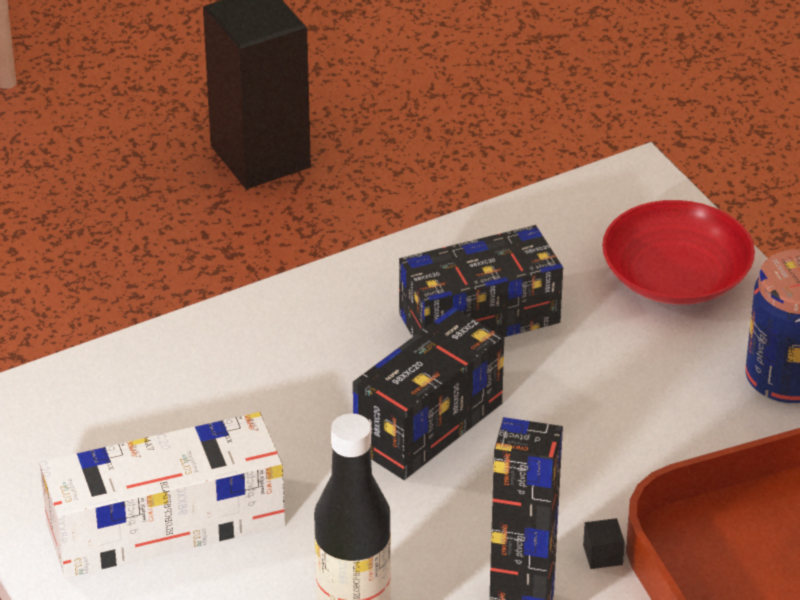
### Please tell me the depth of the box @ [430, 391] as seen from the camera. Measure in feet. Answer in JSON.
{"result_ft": 7.9}

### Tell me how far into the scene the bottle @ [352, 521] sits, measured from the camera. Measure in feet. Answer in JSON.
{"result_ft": 7.2}

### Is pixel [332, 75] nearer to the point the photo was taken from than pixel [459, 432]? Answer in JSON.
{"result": false}

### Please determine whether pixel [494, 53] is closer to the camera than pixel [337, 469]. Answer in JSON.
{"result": false}

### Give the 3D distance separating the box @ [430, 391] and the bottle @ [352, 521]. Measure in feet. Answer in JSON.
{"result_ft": 0.8}

